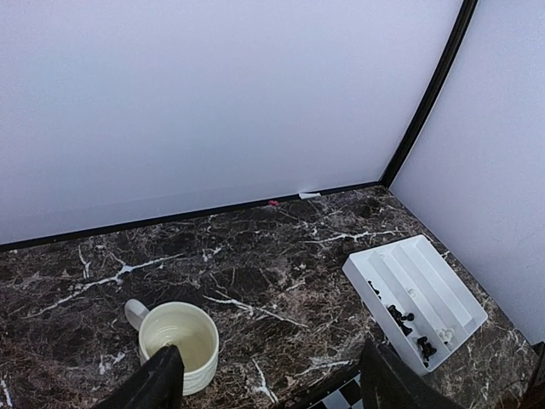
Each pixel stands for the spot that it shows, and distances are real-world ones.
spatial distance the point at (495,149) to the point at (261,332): 0.725 meters
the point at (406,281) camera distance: 0.561 meters
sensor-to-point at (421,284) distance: 0.550 meters
